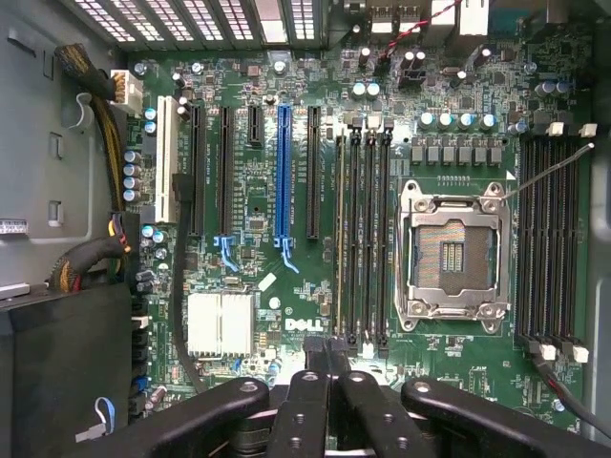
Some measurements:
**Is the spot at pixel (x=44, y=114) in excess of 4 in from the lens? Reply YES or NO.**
YES.

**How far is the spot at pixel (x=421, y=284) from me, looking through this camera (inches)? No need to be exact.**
Around 10 in.

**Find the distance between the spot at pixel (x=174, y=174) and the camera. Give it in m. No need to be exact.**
Around 0.24 m.

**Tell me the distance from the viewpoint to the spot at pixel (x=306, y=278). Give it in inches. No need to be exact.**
Around 10 in.

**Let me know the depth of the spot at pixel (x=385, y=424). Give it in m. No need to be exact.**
Around 0.08 m.

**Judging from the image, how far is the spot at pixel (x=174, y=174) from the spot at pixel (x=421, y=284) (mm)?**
Around 181 mm.

